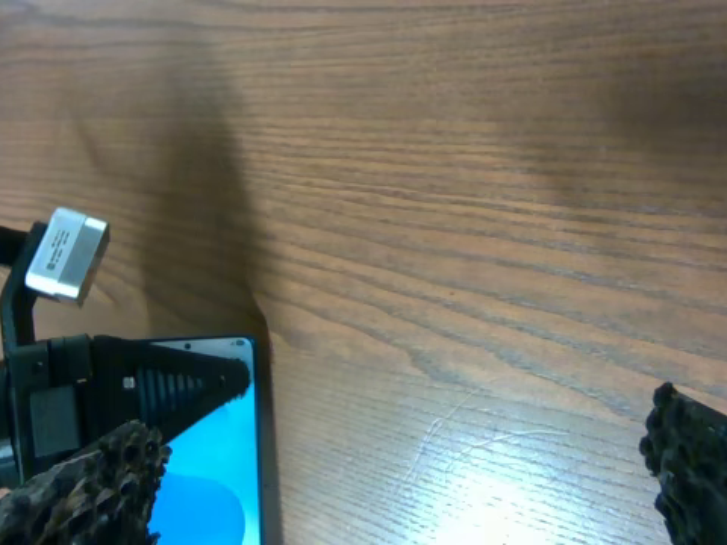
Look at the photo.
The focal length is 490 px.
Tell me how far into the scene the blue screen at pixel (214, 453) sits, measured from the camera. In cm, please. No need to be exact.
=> 27
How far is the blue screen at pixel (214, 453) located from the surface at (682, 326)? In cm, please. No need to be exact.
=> 24
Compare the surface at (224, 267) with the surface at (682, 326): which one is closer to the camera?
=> surface at (682, 326)
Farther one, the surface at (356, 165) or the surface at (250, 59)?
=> surface at (250, 59)
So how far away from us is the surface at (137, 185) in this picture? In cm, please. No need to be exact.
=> 37
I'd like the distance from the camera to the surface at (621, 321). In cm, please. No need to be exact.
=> 21
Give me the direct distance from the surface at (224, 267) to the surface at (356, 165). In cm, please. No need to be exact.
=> 11
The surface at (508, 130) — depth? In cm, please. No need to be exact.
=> 24
